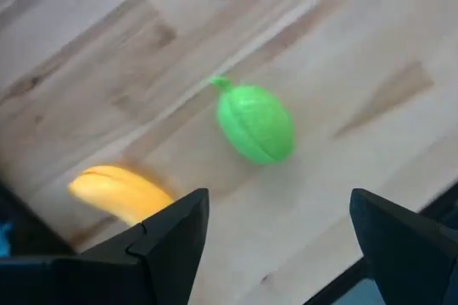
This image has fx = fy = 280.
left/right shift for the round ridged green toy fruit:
Left 14 millimeters
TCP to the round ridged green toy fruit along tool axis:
108 millimeters
